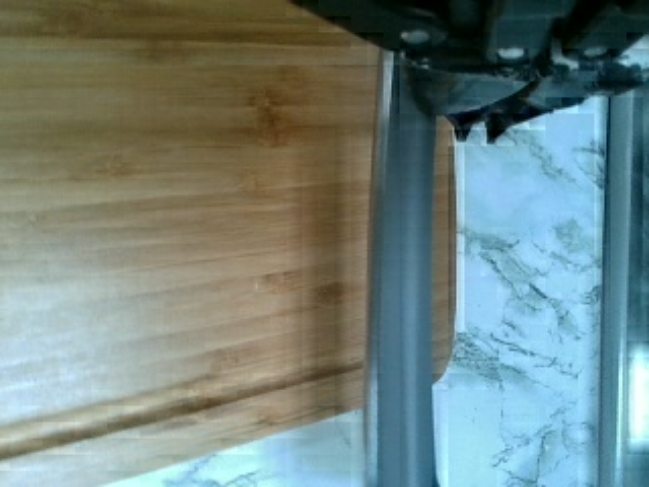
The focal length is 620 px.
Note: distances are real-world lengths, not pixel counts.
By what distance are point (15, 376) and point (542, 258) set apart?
0.223 meters

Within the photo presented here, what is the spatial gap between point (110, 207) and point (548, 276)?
7.86 inches

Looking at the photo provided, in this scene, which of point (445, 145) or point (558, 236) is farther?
point (558, 236)

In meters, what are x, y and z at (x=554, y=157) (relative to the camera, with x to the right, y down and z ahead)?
(0.113, -0.042, 0.300)

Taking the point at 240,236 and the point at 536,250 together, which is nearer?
the point at 240,236

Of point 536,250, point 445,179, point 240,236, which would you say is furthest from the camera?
point 536,250

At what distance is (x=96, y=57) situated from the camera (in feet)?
0.658

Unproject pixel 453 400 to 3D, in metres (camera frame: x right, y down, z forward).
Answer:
(0.056, 0.069, 0.271)

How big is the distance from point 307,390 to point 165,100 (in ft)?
0.360

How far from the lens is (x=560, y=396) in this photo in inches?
11.54

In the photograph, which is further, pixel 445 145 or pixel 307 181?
pixel 445 145

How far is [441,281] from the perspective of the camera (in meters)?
0.248

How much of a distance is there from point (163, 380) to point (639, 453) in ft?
0.722

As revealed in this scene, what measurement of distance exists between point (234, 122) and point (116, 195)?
0.150 ft

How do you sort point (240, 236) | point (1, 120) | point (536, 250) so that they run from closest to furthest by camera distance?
point (1, 120), point (240, 236), point (536, 250)

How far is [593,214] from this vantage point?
0.308 metres

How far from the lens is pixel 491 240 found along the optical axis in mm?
283

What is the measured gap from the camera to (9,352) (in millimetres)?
188

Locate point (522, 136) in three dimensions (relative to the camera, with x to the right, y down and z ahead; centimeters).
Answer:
(9.4, -5.1, 29.3)

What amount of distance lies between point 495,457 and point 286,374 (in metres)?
0.118

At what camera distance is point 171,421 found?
20.4cm

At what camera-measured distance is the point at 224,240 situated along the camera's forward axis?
21.4cm

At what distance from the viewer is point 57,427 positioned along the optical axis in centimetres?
19.2
